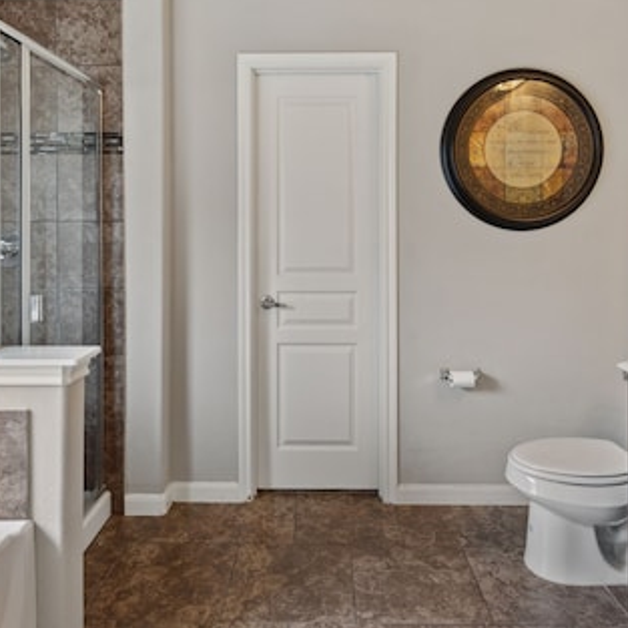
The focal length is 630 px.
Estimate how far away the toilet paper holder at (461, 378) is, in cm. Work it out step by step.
Edge pixels: (440, 377), (480, 378)
Real size ≈ 18.3 cm
Apparent size = sqrt((480 - 440)^2 + (378 - 377)^2) = 40 px
Depth = focal length * real size / apparent size = 630 * 18.3 / 40 = 288.2 cm
